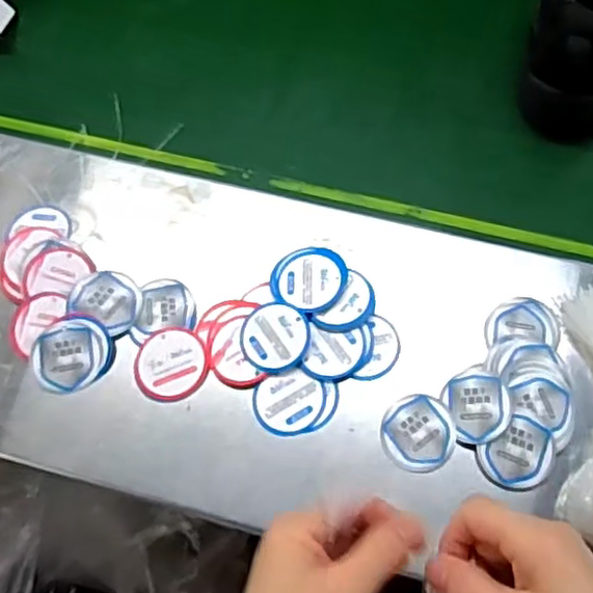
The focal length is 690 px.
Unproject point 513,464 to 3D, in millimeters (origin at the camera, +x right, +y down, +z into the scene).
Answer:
(138, 107, 437)

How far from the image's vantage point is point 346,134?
58.9 cm

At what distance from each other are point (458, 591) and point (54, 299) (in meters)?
0.337

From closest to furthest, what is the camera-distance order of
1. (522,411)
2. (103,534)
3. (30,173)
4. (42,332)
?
(522,411)
(42,332)
(30,173)
(103,534)

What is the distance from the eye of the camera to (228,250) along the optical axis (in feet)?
1.734

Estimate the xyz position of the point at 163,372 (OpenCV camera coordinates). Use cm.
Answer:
(-8.9, 5.0, 49.2)

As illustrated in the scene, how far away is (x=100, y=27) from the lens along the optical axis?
0.670m

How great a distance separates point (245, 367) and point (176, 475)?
0.263 feet

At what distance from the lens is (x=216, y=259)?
52.6cm

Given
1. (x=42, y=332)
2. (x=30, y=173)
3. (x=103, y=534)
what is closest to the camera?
(x=42, y=332)

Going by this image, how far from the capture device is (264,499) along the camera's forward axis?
0.451 m

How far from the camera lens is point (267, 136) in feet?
1.978

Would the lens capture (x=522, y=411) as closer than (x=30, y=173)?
Yes

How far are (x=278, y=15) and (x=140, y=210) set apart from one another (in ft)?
0.813

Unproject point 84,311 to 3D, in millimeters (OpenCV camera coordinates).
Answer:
(-147, 9, 511)

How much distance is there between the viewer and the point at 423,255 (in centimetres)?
50.9

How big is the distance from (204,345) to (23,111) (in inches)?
12.39

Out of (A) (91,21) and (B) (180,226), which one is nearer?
(B) (180,226)

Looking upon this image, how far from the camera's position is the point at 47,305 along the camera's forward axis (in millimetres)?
516

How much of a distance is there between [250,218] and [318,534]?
263 mm

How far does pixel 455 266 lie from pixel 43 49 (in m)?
0.449

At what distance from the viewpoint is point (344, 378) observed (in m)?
0.479

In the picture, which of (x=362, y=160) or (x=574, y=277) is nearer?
(x=574, y=277)
